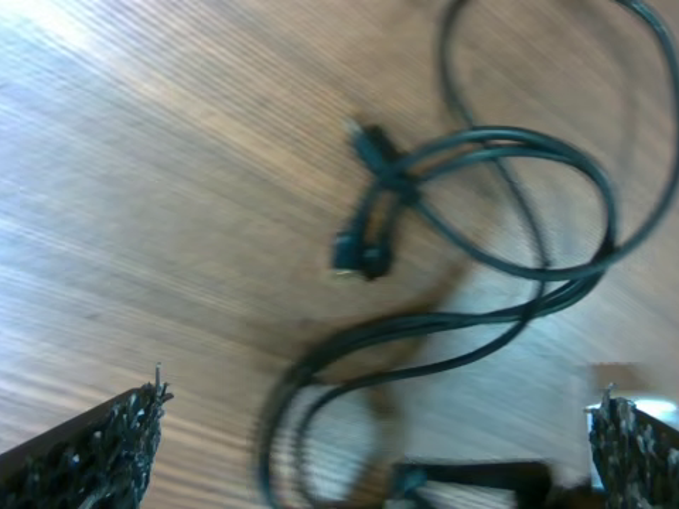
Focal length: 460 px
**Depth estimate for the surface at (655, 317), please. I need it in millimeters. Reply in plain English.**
The depth of the surface at (655, 317) is 302 mm.

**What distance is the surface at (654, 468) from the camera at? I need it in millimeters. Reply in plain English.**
Measured from the camera, the surface at (654, 468) is 72 mm away.

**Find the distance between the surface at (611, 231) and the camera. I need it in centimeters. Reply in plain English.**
The surface at (611, 231) lies at roughly 27.0 cm from the camera.

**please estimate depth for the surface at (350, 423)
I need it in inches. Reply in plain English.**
In this image, the depth of the surface at (350, 423) is roughly 10.7 in.

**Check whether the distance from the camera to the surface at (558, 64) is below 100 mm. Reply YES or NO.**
NO

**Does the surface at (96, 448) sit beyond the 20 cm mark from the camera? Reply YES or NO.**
NO

